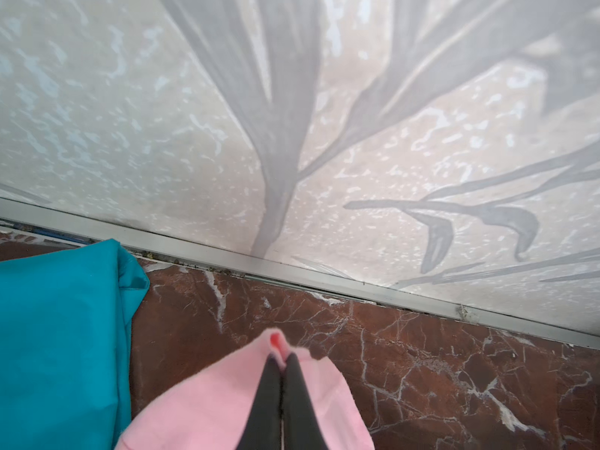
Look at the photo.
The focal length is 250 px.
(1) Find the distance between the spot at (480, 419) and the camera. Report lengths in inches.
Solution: 12.5
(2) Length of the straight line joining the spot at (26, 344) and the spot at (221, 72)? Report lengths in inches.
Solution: 9.8
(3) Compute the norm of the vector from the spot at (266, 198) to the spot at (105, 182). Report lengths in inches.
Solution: 6.2
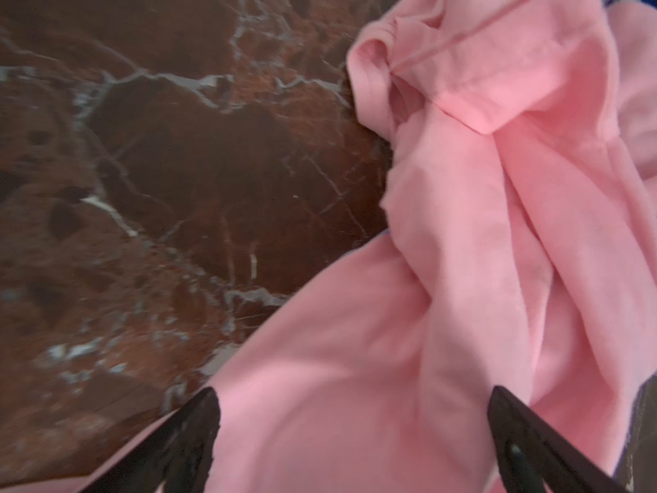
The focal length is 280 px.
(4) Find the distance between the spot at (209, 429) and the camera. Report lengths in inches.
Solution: 3.7
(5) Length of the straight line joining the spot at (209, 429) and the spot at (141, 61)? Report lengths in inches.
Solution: 6.9
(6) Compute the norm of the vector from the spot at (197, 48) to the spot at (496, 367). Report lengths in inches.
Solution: 8.5
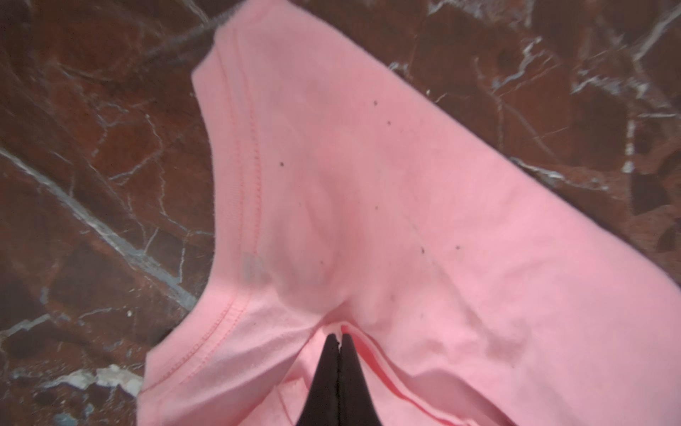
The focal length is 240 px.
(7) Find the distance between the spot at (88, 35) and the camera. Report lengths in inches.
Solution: 4.2
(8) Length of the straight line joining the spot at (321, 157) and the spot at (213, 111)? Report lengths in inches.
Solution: 2.2
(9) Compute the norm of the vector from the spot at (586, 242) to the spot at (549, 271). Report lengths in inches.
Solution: 1.1
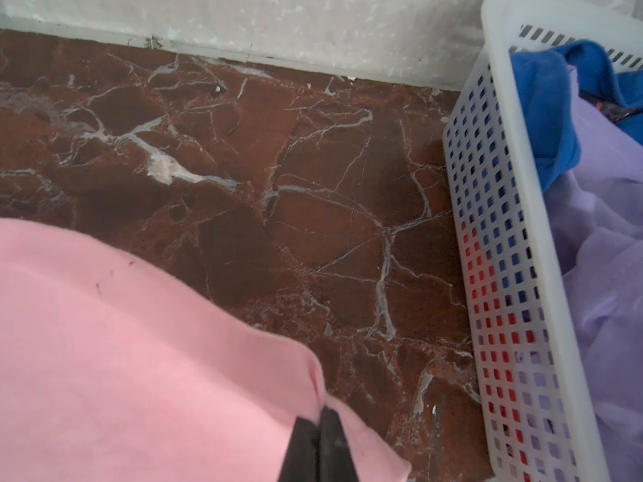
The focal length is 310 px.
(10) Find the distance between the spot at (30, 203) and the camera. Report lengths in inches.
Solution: 7.7
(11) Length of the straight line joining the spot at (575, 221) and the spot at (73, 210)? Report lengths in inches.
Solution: 11.9
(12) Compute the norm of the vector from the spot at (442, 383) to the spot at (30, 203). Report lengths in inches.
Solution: 12.1
